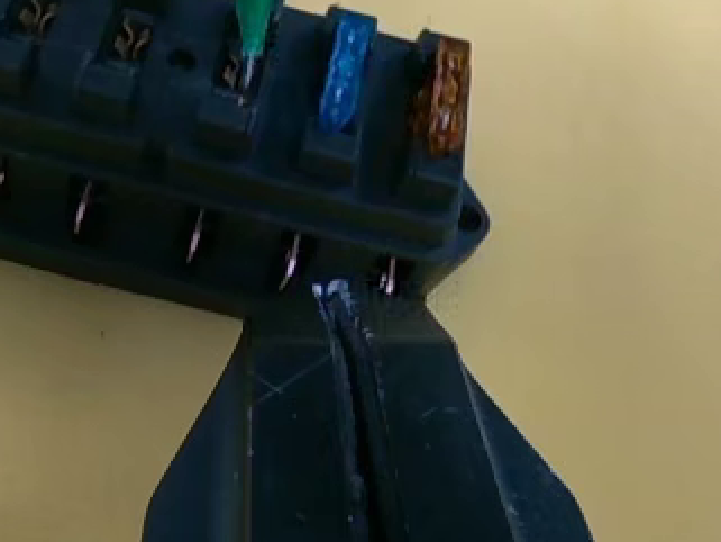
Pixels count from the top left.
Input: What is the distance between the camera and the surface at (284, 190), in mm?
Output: 126 millimeters from the camera.
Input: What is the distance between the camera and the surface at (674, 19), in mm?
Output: 206 millimeters from the camera.
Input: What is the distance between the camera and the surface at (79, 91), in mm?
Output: 118 millimeters from the camera.
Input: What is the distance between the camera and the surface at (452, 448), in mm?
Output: 67 millimeters from the camera.
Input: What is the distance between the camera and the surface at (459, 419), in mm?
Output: 70 millimeters from the camera.
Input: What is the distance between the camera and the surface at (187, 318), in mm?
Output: 140 millimeters from the camera.
